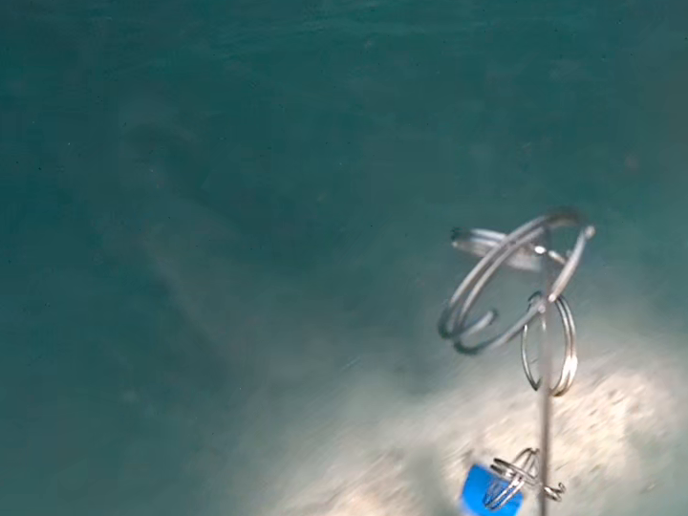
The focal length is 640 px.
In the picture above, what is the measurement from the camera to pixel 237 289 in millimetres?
291

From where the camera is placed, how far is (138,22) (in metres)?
0.281

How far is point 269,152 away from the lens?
0.287 meters

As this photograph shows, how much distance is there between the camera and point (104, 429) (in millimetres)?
295

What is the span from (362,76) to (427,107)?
1.12 inches

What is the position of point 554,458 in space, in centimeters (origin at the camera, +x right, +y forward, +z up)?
(10.6, 30.5, -9.5)

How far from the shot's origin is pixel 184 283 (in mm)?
290

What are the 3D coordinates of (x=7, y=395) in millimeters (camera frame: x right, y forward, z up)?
(-123, 292, -52)

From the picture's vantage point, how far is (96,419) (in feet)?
0.965

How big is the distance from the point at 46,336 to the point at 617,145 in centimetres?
25.1

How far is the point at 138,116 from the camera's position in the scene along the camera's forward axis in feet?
0.932

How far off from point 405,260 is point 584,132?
0.330 ft

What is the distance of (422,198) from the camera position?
0.290m

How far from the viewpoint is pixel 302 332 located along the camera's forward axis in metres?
0.294

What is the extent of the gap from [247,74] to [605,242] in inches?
6.67

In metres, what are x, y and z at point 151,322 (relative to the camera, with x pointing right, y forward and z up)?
(-0.072, 0.291, -0.027)

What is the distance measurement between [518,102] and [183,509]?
0.221m

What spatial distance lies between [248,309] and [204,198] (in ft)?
0.145
